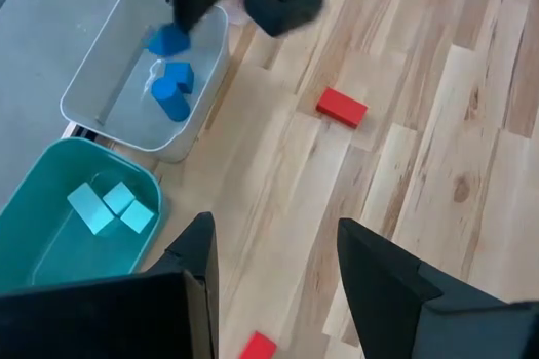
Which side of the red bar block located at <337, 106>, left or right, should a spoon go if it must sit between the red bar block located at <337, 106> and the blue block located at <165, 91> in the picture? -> left
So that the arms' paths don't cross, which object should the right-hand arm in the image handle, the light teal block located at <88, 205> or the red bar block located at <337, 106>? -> the red bar block
